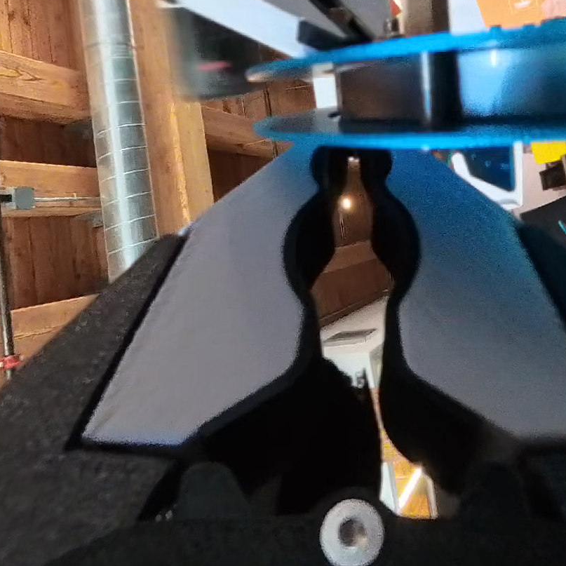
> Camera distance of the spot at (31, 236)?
It's roughly 3255 millimeters from the lens.
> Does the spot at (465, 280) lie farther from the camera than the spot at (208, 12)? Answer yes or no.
no
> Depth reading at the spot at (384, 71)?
79 millimeters or so.
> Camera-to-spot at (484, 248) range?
Approximately 87 millimeters.
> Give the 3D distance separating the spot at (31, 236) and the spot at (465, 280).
Around 3460 millimeters.
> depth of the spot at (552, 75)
I'd say 64 millimeters.
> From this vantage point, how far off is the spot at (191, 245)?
I'd estimate 94 millimeters.
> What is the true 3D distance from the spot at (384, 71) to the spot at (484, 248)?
Looks like 32 millimeters.
